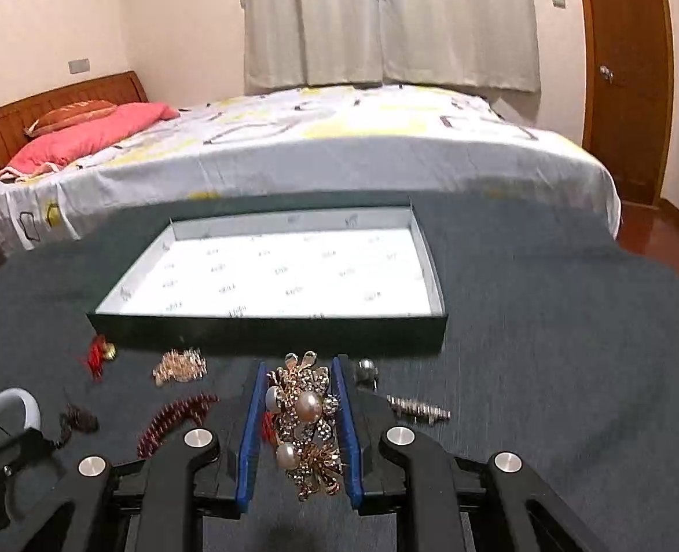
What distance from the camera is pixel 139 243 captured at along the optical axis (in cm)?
47.2

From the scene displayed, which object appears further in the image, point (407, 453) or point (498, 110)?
point (498, 110)

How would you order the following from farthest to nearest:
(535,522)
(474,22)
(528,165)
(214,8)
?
(214,8)
(474,22)
(528,165)
(535,522)

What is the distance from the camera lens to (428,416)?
0.709 feet

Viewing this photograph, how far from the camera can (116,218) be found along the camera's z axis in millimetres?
602

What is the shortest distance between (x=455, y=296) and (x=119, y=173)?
782 millimetres

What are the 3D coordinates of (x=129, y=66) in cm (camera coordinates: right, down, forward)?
(-139.3, -146.6, 181.8)

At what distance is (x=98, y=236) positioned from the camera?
515 mm

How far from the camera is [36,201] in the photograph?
0.773 metres

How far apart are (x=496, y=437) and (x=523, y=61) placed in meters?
2.028

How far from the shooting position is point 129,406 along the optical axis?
230 millimetres

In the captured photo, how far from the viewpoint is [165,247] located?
0.430 metres

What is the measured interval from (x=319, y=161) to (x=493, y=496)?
0.620 metres

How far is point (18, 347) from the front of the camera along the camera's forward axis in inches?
11.05

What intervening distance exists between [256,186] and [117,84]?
1.942 meters

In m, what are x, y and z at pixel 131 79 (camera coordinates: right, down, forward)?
(-1.357, -1.344, 1.817)

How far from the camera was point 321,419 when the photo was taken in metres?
0.108

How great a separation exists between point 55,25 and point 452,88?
228.0 cm

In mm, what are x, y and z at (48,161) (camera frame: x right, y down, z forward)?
(-1078, -445, 954)

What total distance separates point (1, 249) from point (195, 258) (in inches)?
45.94

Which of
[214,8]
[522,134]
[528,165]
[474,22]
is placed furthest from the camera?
[214,8]

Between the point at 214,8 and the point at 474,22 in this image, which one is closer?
the point at 474,22

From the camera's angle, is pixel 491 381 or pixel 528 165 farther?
pixel 528 165
